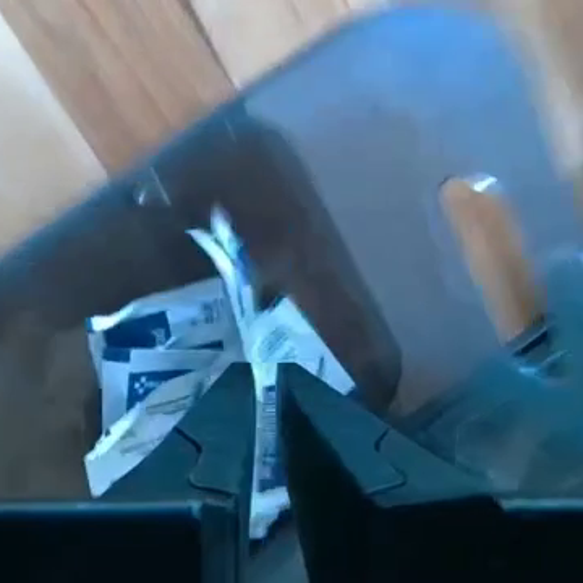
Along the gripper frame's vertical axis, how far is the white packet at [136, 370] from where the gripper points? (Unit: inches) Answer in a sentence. For the arm to point straight at the white packet at [136, 370], its up/down shift in the end effector's frame is 0.8 in down.
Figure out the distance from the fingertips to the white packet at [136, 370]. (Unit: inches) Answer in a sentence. Distance from the claw tips to the white packet at [136, 370] is estimated at 2.4 in.
